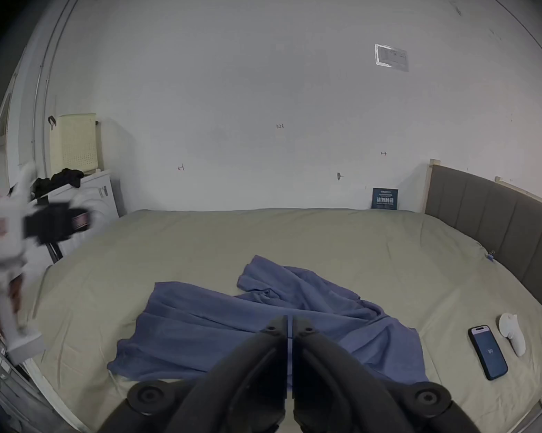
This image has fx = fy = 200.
Query: how far the spot at (126, 295) from the spot at (168, 91)
Report lengths in m.
Result: Roughly 1.199 meters
Query: From the camera, how far is the spot at (420, 104), in m?
Result: Roughly 0.848 meters
Query: I need to know which of the spot at (324, 115) and the spot at (246, 278) is farther from the camera.
Result: The spot at (324, 115)
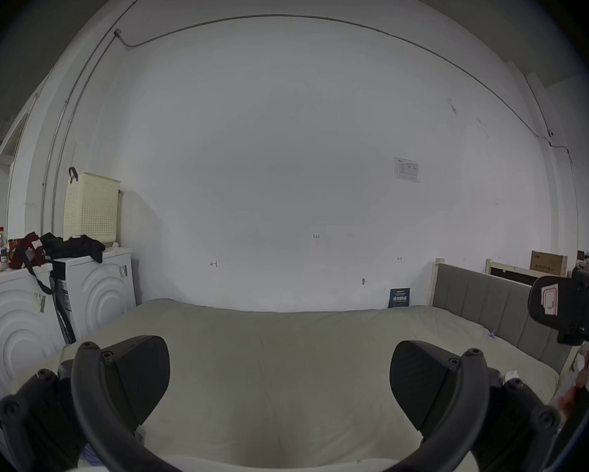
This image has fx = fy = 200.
Query: how far the spot at (437, 129) from the spot at (372, 106)
Report lengths in m.
Result: Roughly 0.652 meters
Query: From the camera, how far is the spot at (397, 156), in m?
Result: Roughly 1.248 meters
Query: I need to know which of the spot at (211, 397) and the spot at (133, 211) is farther from the camera.
Result: The spot at (133, 211)
